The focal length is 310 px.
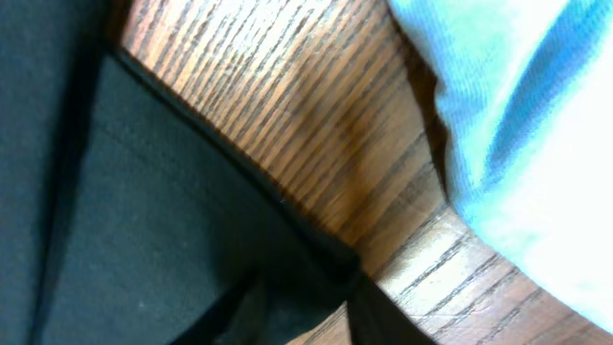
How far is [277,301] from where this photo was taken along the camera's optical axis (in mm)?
96

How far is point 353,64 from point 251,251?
0.194 feet

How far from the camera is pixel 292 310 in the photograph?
96 millimetres

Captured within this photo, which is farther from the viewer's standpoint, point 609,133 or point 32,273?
point 32,273

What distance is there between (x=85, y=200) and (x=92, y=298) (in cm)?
3.9

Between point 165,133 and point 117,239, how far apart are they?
40 mm

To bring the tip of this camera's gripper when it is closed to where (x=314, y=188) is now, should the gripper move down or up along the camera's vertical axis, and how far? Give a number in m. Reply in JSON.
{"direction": "up", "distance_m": 0.030}

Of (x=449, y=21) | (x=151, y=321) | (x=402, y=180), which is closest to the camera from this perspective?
(x=449, y=21)

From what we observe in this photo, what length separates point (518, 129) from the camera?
70 mm

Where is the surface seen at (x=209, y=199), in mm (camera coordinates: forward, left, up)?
(88, 27, -8)

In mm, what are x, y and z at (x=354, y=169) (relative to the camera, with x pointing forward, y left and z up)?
(84, -14, 1)

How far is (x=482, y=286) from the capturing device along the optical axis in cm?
9.1

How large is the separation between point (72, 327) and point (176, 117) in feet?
0.30

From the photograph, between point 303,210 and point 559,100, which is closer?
point 559,100

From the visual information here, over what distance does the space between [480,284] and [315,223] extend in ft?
0.17

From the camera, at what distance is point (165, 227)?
0.09m

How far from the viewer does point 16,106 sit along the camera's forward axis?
0.08 m

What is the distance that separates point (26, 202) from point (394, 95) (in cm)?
10.7

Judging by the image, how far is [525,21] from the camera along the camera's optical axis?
0.06m

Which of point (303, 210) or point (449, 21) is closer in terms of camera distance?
point (449, 21)

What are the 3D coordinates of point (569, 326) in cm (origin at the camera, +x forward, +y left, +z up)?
(9.2, -8.0, -4.6)

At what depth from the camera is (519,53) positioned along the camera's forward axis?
0.06m

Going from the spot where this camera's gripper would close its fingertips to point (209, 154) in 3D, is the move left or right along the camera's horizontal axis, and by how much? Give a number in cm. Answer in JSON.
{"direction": "left", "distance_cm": 2.5}

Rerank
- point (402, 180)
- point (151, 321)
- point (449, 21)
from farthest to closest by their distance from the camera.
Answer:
point (151, 321), point (402, 180), point (449, 21)

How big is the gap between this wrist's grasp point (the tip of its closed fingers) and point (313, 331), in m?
0.02

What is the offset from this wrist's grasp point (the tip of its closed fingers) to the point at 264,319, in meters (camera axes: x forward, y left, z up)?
(0.003, 0.012, -0.012)

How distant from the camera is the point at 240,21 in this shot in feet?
0.24
